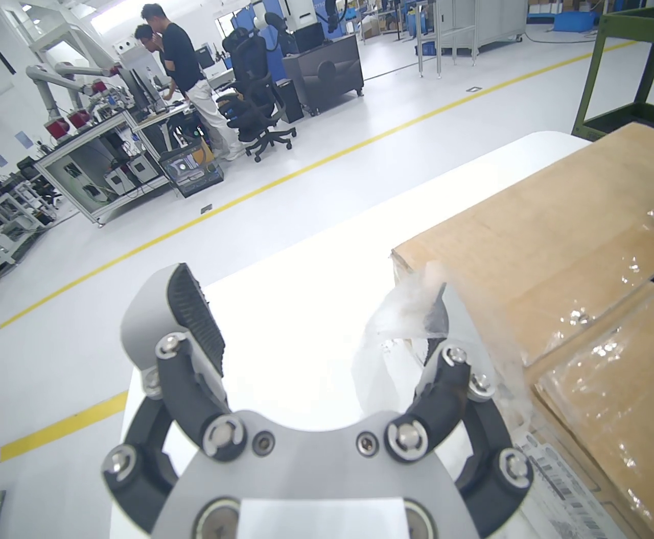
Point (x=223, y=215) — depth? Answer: 2.05 metres.
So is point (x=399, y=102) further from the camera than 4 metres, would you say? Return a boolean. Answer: False
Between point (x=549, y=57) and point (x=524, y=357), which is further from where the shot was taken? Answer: Point (x=549, y=57).
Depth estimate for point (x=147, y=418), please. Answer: 0.07 metres.
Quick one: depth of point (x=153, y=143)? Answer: 2.53 metres.
